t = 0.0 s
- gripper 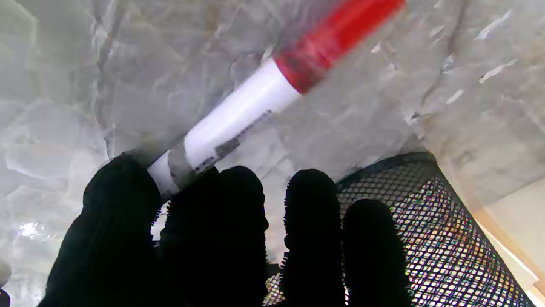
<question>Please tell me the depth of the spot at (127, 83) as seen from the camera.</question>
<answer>9.0 cm</answer>
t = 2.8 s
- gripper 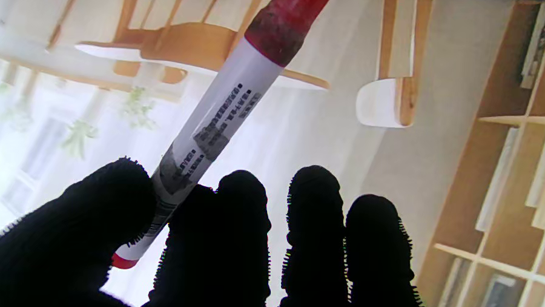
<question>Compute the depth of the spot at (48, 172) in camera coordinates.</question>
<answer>44.1 cm</answer>
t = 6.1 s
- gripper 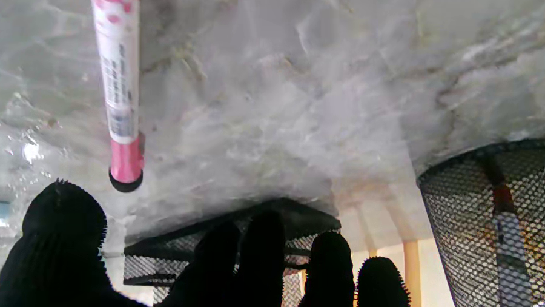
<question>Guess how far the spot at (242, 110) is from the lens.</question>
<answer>14.5 cm</answer>
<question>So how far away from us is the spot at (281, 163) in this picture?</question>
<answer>19.7 cm</answer>
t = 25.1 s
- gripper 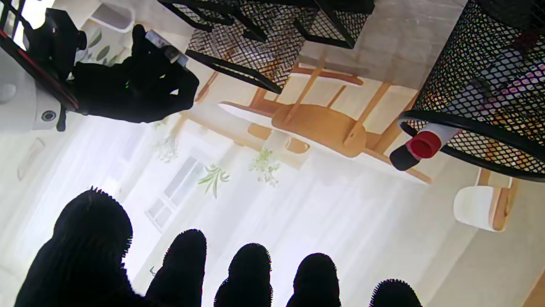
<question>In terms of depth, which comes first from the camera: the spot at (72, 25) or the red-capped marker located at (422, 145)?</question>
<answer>the red-capped marker located at (422, 145)</answer>
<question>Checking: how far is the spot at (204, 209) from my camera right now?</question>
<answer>56.6 cm</answer>
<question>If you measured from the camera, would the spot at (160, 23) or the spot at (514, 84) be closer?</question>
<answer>the spot at (514, 84)</answer>
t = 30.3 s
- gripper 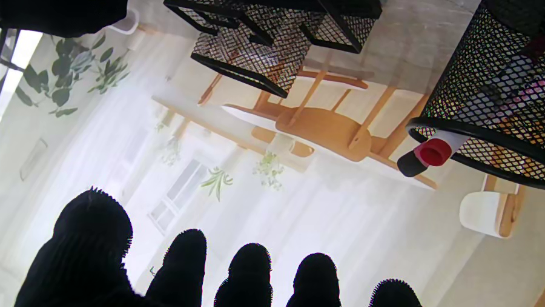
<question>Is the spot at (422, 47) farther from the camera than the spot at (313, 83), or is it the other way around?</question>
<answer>the spot at (313, 83)</answer>
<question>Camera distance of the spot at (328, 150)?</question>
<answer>50.0 cm</answer>
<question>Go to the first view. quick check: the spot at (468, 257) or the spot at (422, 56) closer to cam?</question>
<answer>the spot at (422, 56)</answer>
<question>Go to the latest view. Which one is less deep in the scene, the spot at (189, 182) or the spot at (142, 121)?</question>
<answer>the spot at (189, 182)</answer>
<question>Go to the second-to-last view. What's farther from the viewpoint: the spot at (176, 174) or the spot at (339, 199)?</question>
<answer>the spot at (176, 174)</answer>
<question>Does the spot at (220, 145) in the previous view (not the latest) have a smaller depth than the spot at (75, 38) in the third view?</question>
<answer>no</answer>
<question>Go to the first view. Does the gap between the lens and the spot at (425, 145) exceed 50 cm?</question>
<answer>no</answer>
